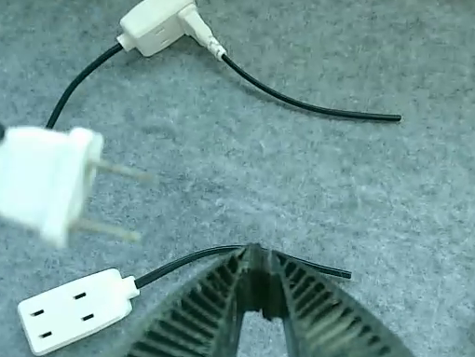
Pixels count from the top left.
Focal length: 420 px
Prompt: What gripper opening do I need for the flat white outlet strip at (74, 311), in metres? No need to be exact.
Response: 0.03 metres.

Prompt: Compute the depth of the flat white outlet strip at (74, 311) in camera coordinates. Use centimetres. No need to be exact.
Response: 22 centimetres.

